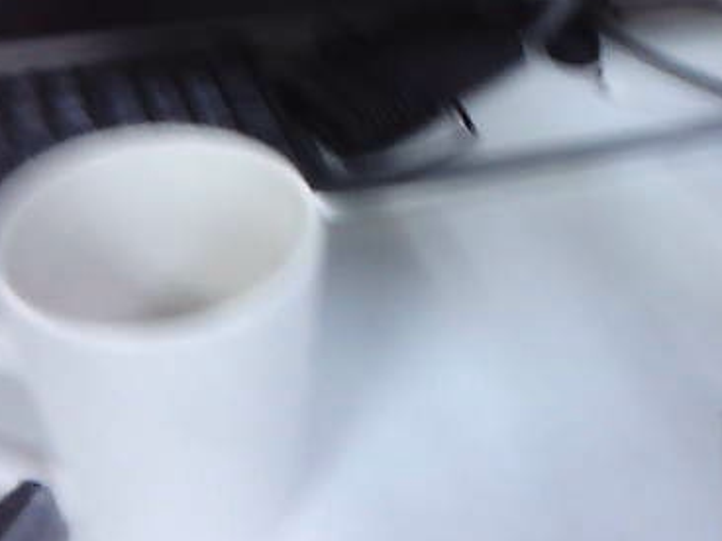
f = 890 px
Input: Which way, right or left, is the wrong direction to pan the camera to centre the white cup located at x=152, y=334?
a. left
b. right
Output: b.
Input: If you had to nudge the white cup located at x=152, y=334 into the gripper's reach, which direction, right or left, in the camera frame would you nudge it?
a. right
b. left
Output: a.
